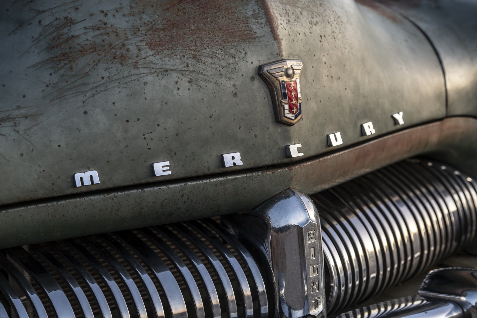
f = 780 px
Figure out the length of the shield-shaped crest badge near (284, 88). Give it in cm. ~12.0 centimeters
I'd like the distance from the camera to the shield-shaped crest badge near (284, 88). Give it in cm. ~141.7 centimeters
